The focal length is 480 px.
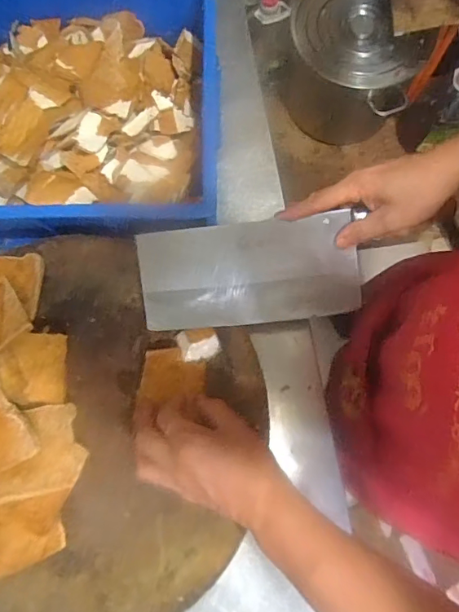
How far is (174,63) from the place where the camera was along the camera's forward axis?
0.577 metres

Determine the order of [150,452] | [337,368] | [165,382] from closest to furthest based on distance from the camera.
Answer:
[150,452]
[165,382]
[337,368]

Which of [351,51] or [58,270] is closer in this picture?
[58,270]

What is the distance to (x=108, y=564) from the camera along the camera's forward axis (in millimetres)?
526

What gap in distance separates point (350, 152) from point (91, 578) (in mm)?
1312

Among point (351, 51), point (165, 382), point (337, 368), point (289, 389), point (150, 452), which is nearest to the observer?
point (150, 452)

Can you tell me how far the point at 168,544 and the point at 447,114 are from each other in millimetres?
1204

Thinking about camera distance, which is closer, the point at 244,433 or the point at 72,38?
the point at 244,433

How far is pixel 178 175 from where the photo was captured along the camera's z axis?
556 mm

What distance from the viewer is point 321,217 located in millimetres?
497

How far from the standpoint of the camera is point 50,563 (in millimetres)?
520

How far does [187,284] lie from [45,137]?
0.220 m

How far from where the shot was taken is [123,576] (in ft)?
1.720

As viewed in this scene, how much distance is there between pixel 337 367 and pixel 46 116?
51.8 centimetres

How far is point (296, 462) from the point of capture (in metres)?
0.592

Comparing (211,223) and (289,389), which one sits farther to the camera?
(289,389)

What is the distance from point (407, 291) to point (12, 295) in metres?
0.440

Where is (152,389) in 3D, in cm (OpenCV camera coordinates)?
(-8.2, 8.4, 52.9)

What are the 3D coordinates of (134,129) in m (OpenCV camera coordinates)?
(-0.109, -0.206, 0.524)

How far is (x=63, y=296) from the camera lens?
0.558m

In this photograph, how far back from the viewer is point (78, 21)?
1.848ft

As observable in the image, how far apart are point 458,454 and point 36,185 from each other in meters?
0.464

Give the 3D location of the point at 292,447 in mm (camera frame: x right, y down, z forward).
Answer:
(73, 160, 596)
